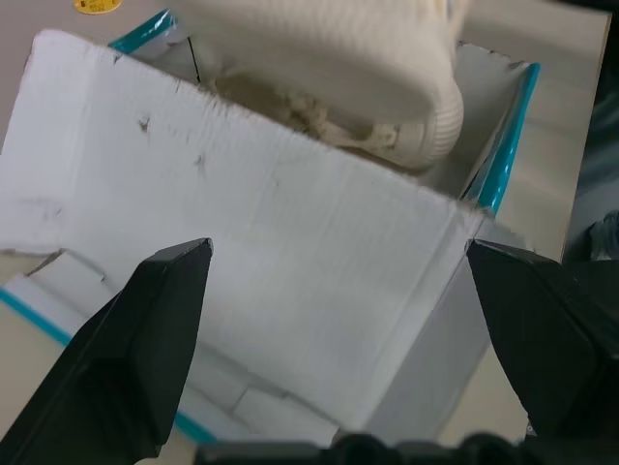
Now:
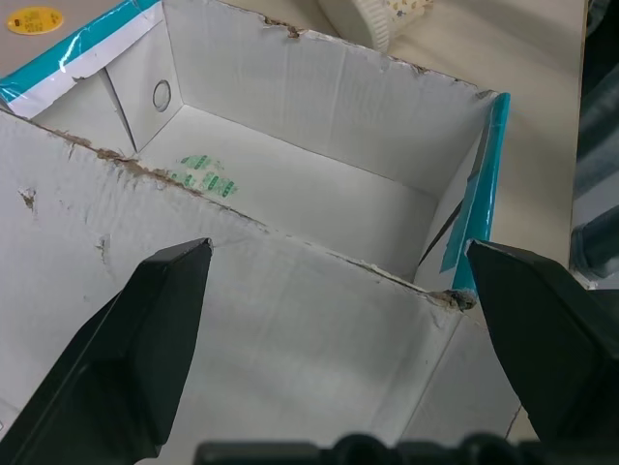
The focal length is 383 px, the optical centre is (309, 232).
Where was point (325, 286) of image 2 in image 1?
[373, 195]
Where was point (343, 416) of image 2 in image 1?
[381, 301]
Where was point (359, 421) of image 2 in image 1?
[393, 305]
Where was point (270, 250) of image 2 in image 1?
[331, 165]
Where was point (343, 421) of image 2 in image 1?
[381, 305]
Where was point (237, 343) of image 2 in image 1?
[299, 241]
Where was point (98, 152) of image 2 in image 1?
[198, 87]
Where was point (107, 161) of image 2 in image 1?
[206, 94]
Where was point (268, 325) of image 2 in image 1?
[325, 226]
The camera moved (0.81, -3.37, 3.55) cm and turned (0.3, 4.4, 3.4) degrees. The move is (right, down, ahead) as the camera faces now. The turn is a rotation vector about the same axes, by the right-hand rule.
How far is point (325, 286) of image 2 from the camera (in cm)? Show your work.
In image 1: (373, 195)
Lens distortion: small
Corrected for the turn = (373, 195) rotated by (-0.3, -4.4, -3.4) degrees = (341, 195)
Parallax in y = 195 - 286 = -91 px
Pixels from centre = 195 - 232 = -37 px
Depth = (focal length * move down - pixels from centre * move ahead) / parallax = (383 * (-3.37) - (-37) * 3.55) / (-91) = (-1290.71 - (-131.35)) / (-91) = -1159.36 / (-91) = 12.7 cm
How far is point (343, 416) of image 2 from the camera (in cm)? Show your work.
In image 1: (381, 301)
Lens distortion: small
Corrected for the turn = (381, 301) rotated by (-0.3, -4.4, -3.4) degrees = (355, 299)
Parallax in y = 299 - 416 = -117 px
Pixels from centre = 299 - 232 = 67 px
Depth = (focal length * move down - pixels from centre * move ahead) / parallax = (383 * (-3.37) - 67 * 3.55) / (-117) = (-1290.71 - 237.85) / (-117) = -1528.56 / (-117) = 13.1 cm
